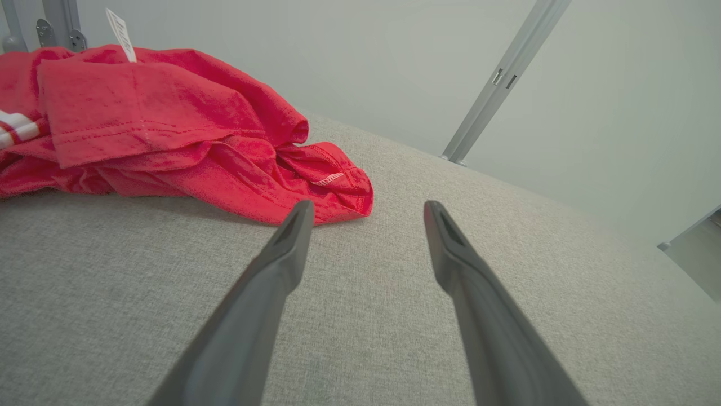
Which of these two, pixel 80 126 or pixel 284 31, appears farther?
pixel 284 31

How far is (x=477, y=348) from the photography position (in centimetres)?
6.3

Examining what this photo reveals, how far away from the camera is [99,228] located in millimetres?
174

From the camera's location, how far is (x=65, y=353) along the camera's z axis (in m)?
0.126

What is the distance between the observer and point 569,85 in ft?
2.236

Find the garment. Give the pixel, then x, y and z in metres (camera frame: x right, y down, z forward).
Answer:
(158, 124), at (-0.117, -0.041, 0.156)

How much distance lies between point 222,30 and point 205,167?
60.0 centimetres

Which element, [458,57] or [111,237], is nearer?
[111,237]

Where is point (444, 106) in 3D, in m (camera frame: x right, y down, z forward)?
(0.222, -0.231, 0.721)

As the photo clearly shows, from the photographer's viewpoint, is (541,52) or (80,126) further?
(541,52)

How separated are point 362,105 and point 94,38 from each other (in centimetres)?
67.5

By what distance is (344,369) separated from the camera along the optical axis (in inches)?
6.51

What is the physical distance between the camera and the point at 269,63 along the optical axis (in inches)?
26.16

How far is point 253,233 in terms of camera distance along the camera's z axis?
21.1 centimetres

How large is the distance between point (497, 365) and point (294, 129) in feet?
0.756

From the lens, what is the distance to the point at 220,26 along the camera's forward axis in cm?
61.7

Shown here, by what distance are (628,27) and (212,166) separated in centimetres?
90.6

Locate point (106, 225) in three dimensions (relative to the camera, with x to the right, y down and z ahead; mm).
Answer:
(-170, 21, 177)
